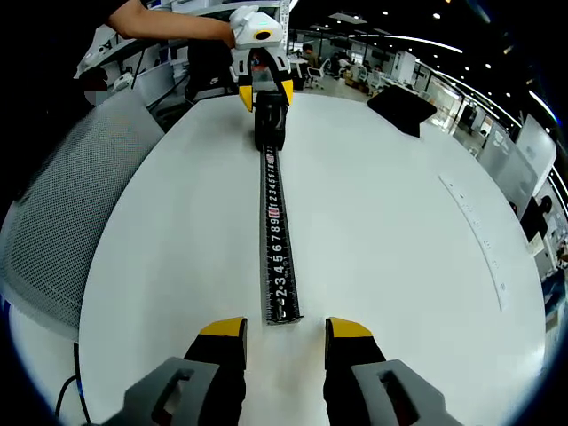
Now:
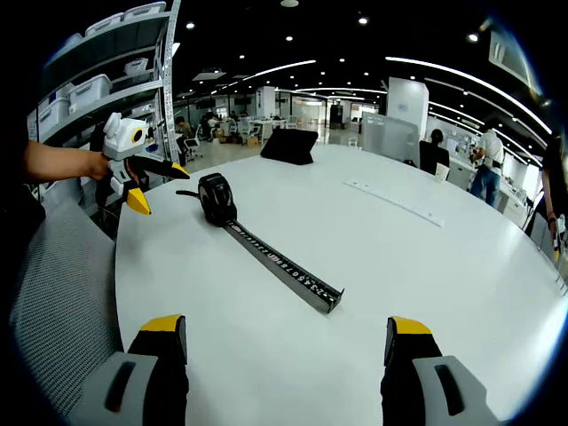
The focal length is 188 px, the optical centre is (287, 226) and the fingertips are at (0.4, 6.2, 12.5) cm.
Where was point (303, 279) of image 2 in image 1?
[280, 261]
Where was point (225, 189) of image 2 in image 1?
[275, 110]
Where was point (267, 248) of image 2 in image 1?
[280, 196]
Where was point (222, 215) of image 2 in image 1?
[264, 138]
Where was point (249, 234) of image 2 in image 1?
[277, 171]
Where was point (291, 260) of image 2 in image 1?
[289, 227]
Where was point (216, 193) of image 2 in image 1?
[264, 112]
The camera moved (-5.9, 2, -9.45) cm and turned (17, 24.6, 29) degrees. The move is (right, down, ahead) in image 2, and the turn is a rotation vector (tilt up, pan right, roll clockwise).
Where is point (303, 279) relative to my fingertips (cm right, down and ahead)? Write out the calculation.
Same point in image 1: (280, 261)
Lens distortion: small
Corrected for the turn = (280, 261) rotated by (-17, -24.6, -29) degrees = (229, 351)
Shift in x = 229 - 303 = -74 px
Pixels from centre = 229 - 287 = -58 px
Depth = (focal length * move right - pixels from centre * move ahead) / shift = (188 * (-5.9) - (-58) * (-9.45)) / (-74) = (-1109.2 - 548.1) / (-74) = -1657.3 / (-74) = 22.4 cm
Right of the camera ≈ 2.1 cm
Down from the camera ≈ 6.5 cm
Offset = (right, down, depth) - fingertips = (2.1, 6.5, 22.4) - (0.4, 6.2, 12.5) = (1.7, 0.3, 9.9) cm
Between the fingers? no
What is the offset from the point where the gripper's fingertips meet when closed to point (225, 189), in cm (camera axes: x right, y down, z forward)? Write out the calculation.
Same point in image 1: (275, 110)
Lens distortion: significant, but it mostly cancels in the depth
Corrected for the turn = (275, 110) rotated by (-17, -24.6, -29) degrees = (149, 203)
Shift in x = 149 - 225 = -76 px
Pixels from centre = 149 - 287 = -138 px
Depth = (focal length * move right - pixels from centre * move ahead) / shift = (188 * (-5.9) - (-138) * (-9.45)) / (-76) = (-1109.2 - 1304.1) / (-76) = -2413.3 / (-76) = 31.8 cm
Right of the camera ≈ -10.9 cm
Down from the camera ≈ -6.6 cm
Offset = (right, down, depth) - fingertips = (-10.9, -6.6, 31.8) - (0.4, 6.2, 12.5) = (-11.3, -12.8, 19.3) cm
Between the fingers? no
